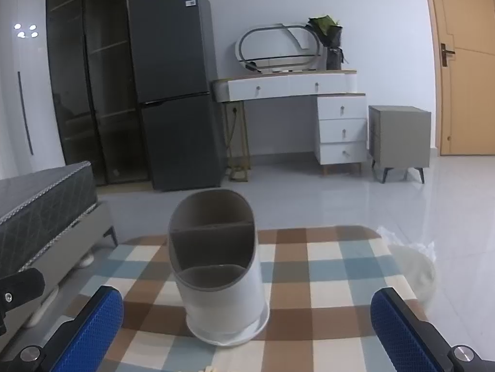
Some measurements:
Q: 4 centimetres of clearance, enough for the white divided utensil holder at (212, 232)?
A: no
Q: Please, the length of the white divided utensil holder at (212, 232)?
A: 205 millimetres
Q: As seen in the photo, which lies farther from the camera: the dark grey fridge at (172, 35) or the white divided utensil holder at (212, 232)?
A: the dark grey fridge
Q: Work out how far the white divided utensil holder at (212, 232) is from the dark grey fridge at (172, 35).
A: 1732 millimetres
